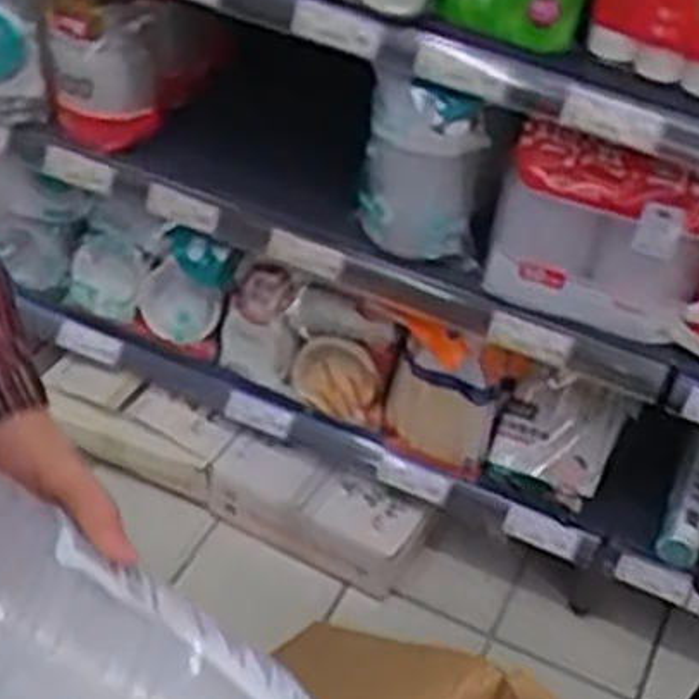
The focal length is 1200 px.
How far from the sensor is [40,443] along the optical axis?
1.784 ft

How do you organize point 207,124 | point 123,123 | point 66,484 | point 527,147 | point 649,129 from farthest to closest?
point 207,124, point 123,123, point 527,147, point 649,129, point 66,484

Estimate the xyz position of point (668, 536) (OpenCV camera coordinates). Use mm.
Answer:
(385, 225, 1421)

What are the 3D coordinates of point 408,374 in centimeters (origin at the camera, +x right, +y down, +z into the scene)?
(7.3, 3.1, 146.9)

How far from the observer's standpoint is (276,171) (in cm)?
146.5

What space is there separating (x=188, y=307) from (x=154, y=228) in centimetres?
11.3

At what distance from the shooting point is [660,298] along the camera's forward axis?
1199 mm

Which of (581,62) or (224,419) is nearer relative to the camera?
(581,62)

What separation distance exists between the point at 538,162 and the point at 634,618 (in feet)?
2.162

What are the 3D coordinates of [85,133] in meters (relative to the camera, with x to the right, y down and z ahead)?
(-0.309, -0.253, 1.421)

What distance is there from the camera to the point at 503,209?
123.8 cm

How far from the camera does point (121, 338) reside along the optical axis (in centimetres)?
164.2

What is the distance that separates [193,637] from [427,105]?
775mm

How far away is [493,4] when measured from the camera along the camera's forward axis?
1098mm

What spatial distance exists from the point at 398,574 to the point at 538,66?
737mm

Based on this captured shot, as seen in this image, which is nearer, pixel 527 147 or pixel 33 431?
pixel 33 431

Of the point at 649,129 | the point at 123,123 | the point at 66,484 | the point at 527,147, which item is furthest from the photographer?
the point at 123,123

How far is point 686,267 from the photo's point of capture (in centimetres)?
117.9

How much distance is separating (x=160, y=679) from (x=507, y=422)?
0.983m

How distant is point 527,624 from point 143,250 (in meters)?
0.721

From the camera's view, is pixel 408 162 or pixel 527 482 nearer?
pixel 408 162

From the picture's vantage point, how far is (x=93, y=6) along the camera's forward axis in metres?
1.316

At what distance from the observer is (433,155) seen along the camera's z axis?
1219 mm
